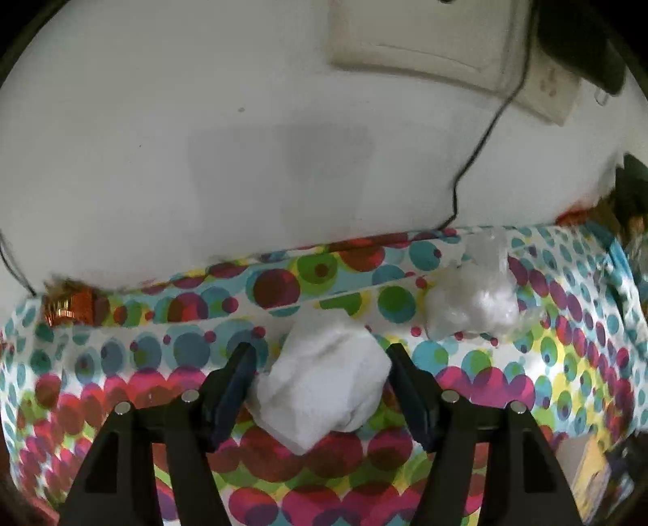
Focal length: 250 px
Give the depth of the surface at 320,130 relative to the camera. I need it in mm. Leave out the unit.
100

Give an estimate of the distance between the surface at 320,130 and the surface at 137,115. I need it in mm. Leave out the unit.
85

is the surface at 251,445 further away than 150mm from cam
no

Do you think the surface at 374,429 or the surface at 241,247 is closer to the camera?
surface at 374,429

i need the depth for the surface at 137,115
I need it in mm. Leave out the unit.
67

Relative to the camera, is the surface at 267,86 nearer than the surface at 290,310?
yes

